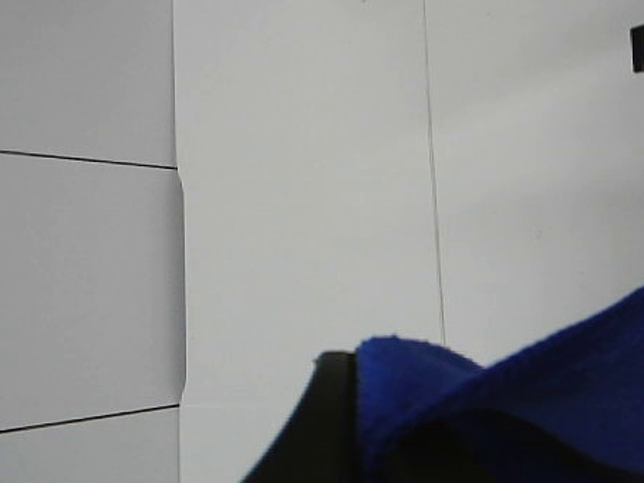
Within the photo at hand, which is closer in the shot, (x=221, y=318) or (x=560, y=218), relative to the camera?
(x=560, y=218)

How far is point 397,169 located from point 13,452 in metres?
0.658

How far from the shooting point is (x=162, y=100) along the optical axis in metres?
1.184

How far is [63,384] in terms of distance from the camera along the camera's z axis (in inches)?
40.96

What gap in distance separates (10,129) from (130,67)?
218mm

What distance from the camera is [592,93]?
0.599 m

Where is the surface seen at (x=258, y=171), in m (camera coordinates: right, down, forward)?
(-0.092, -0.101, 1.010)

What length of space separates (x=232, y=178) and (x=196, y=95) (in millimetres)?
180

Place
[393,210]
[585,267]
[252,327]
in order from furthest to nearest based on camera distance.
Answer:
[252,327]
[393,210]
[585,267]

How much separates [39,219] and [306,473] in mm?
1046

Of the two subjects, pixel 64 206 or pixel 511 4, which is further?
pixel 64 206

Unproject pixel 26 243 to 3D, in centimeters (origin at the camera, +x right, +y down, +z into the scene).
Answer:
(-42.0, 0.2, 102.9)

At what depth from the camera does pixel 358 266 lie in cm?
83.6

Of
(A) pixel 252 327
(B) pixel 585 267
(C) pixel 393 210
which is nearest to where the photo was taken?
(B) pixel 585 267

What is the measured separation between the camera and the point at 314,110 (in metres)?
0.908

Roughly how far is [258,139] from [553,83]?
0.488 m

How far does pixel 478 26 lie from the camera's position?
2.289ft

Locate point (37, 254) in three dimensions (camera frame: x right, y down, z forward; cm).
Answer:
(-40.7, 1.9, 103.6)

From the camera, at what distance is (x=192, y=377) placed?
45.26 inches

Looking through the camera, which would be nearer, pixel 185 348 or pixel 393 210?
pixel 393 210

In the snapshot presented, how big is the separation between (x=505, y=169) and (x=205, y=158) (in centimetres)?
58.6

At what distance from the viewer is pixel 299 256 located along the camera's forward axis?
0.929 m

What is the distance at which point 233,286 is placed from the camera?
1058 millimetres
